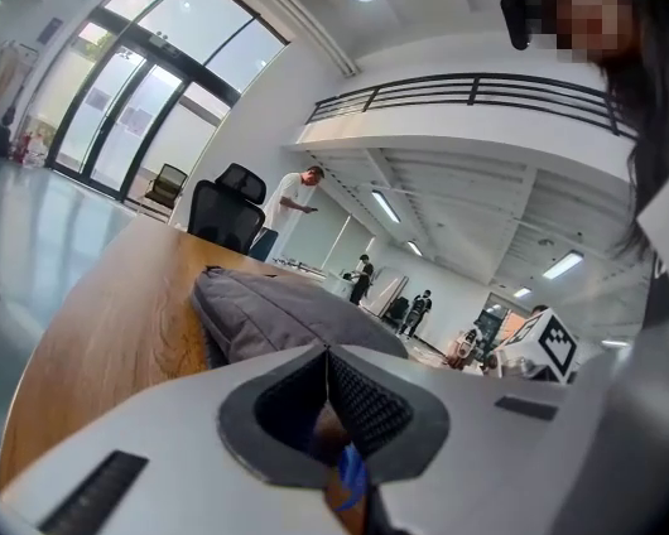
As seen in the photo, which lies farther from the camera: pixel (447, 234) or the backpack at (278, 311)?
pixel (447, 234)
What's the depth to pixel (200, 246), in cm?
64.4 centimeters
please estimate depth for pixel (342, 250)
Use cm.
560.5 centimeters
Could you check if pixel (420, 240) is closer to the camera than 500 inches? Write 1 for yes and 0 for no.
1
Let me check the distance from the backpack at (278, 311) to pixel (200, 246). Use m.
0.616 meters
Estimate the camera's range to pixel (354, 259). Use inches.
236.9 inches
